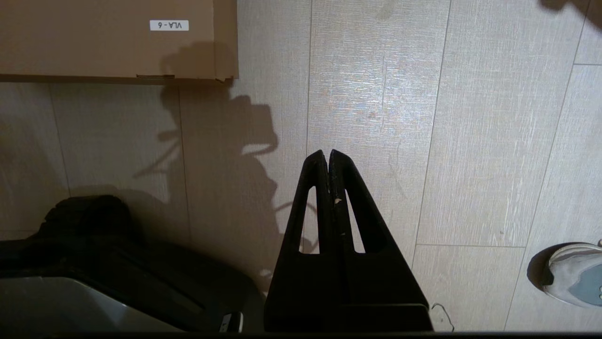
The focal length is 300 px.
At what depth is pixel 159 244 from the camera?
535mm

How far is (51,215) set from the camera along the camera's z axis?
1.411ft

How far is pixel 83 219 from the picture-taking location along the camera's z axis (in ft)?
1.41

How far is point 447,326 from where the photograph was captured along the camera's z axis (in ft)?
1.91

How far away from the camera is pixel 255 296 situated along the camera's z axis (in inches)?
20.66

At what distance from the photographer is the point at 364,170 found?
1.604 ft

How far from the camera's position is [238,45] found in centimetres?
43.5
